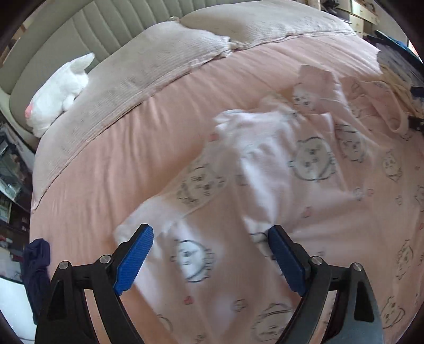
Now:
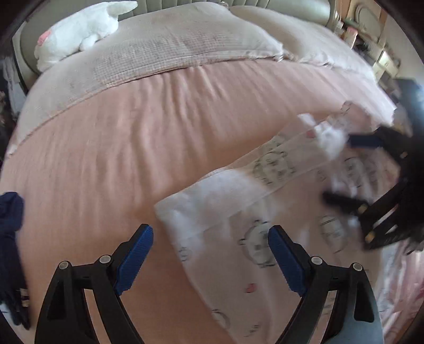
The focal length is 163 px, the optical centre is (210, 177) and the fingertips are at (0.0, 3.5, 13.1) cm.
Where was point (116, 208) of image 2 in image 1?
[98, 240]
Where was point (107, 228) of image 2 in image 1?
[94, 254]
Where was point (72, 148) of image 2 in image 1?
[71, 199]
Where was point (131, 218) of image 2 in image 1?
[105, 245]
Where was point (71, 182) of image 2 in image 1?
[74, 224]
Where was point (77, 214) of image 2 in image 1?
[79, 247]
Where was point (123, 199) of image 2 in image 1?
[101, 232]
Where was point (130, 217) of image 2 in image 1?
[105, 244]
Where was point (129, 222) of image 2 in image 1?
[106, 249]
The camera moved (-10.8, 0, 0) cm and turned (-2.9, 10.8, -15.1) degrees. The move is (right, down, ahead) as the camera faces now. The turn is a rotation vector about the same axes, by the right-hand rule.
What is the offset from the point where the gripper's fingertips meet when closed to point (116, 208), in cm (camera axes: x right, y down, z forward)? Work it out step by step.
In image 1: (98, 240)
Lens distortion: too large to triangulate
Depth by eye ≈ 14.9 cm
Right of the camera ≈ -9.9 cm
Down from the camera ≈ 3.3 cm
From the fingertips = (right, down, depth) - fingertips = (-9.9, 3.3, 14.9) - (0.0, 3.5, 13.1) = (-9.9, -0.2, 1.8) cm
Between the fingers? no
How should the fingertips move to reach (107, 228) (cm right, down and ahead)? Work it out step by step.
In image 1: (94, 254)
Lens distortion: too large to triangulate
Depth by eye ≈ 14.0 cm
Right of the camera ≈ -10.9 cm
Down from the camera ≈ 5.3 cm
From the fingertips = (right, down, depth) - fingertips = (-10.9, 5.3, 14.0) - (0.0, 3.5, 13.1) = (-10.9, 1.8, 0.9) cm
Between the fingers? no
